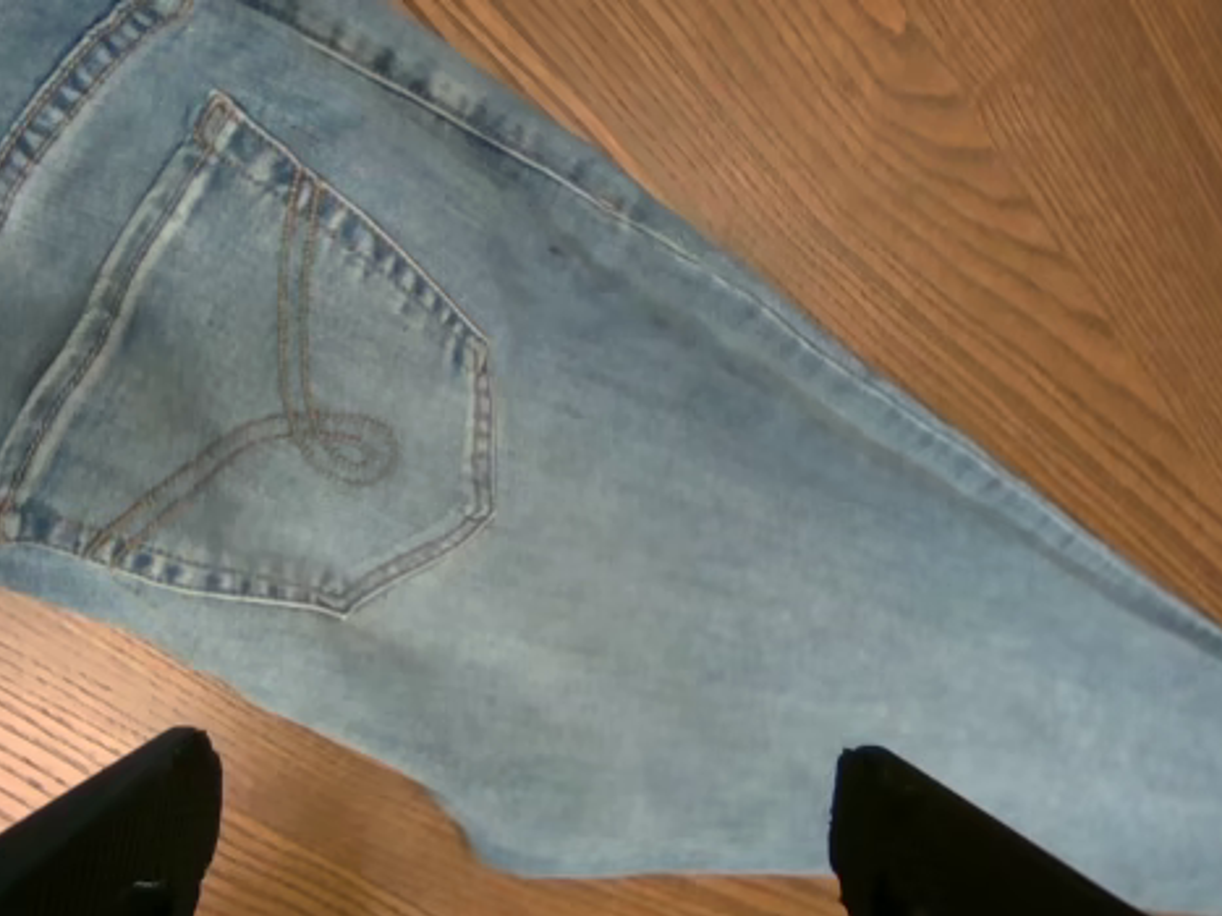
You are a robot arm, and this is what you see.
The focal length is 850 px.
A vertical line starts at the photo's centre and slides sideways. To cross the back pocket before reaching a side edge, which way should it slide, left or right?
a. right
b. left

b.

If the photo were rotated 180 degrees, which side would the back pocket end up on, right or left?
a. right
b. left

a.

